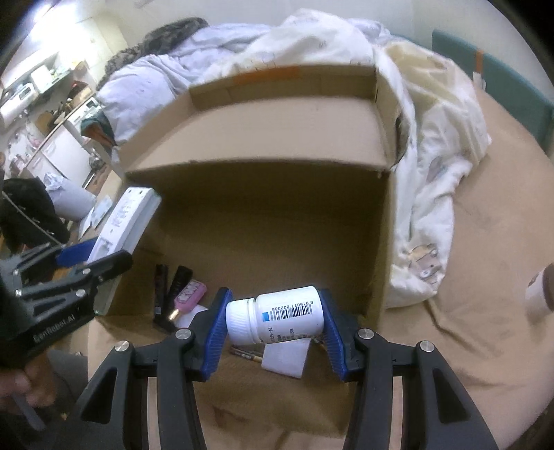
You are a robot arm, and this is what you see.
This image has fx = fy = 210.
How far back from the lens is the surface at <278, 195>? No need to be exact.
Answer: 20 centimetres.
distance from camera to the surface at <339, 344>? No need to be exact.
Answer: Estimated at 7 centimetres.
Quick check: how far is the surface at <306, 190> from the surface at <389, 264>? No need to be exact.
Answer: Close to 10 centimetres.
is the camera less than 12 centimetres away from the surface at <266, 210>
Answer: No.
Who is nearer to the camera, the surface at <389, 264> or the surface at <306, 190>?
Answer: It's the surface at <389, 264>.
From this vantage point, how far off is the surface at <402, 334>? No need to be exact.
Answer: Estimated at 18 centimetres.
